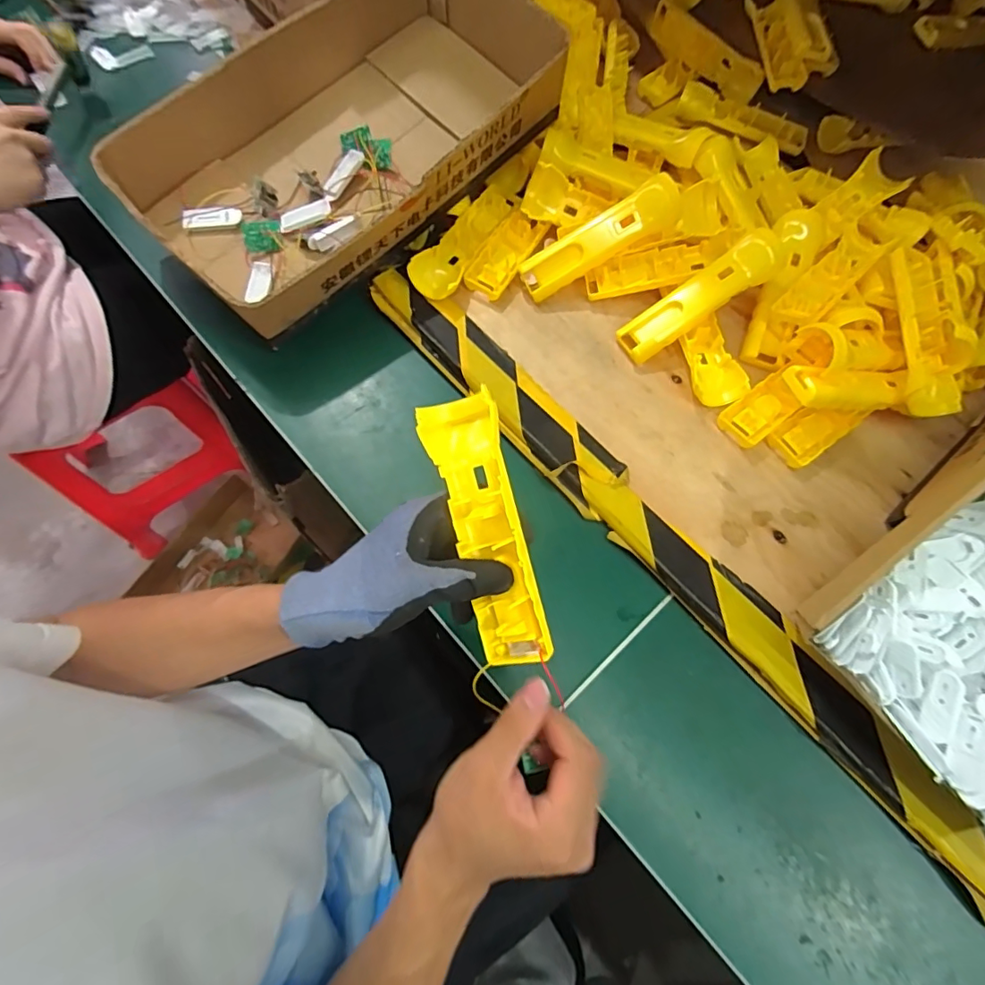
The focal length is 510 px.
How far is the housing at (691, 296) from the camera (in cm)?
49.1
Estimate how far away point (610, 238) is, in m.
0.49
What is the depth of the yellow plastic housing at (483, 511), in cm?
30.6
